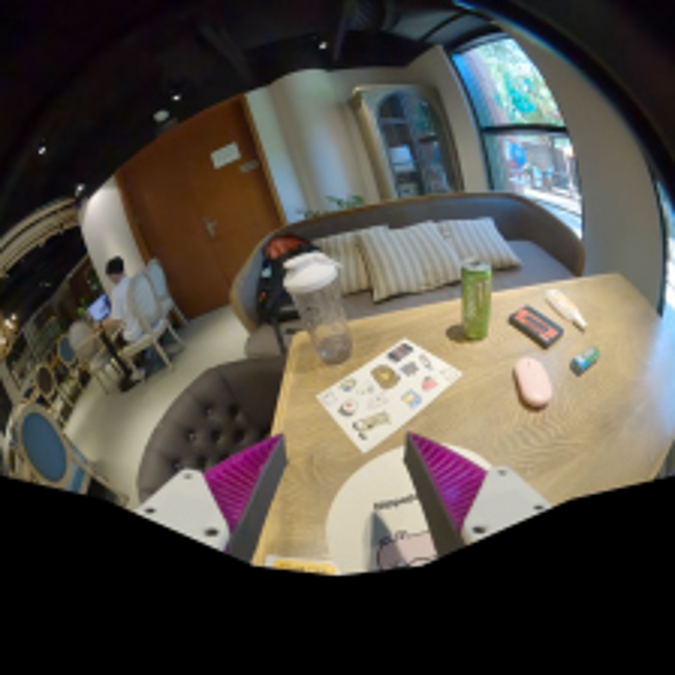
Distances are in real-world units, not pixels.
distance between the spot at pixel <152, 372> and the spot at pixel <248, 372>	2230 mm
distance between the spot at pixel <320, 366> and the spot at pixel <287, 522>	316 mm
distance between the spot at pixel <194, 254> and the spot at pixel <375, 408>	3172 mm
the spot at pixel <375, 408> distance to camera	412 mm
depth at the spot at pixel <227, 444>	657 mm
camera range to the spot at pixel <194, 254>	2764 mm
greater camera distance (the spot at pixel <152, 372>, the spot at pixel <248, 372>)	the spot at pixel <152, 372>
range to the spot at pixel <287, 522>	285 mm
